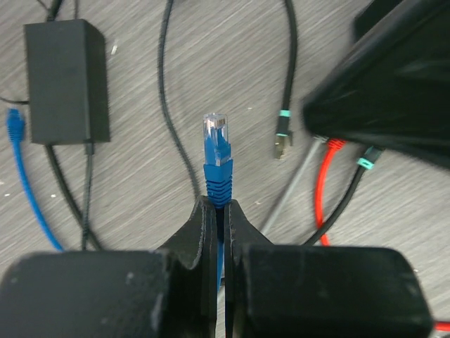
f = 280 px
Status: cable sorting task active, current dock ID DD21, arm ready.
Q: Determine the distance from the teal-banded plug at <283, 139> to the black power brick at <67, 80>. Give it in centimeters. No need to be exact. Leave out the unit.
A: 19
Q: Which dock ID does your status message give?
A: Dock DD21
Q: i need the depth for the black power brick at <67, 80>
Give it in centimeters. No need to be exact. Leave out the unit.
A: 23
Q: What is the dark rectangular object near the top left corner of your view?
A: A black power brick
Q: Who's closer to the camera, the teal-banded plug at <283, 139> or the blue plug at <217, 147>?
A: blue plug
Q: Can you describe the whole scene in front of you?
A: I see a greyish, wood-grained surface with several cables lying across it, including black, blue, red and grey ones. A black box with cords attached is on the left, and a large dark, blurry object fills the upper right. My black gripper reaches in from the bottom of the view.
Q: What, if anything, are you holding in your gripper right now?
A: I'm holding a blue network cable by its connector end, with the clear plug pointing away from me.
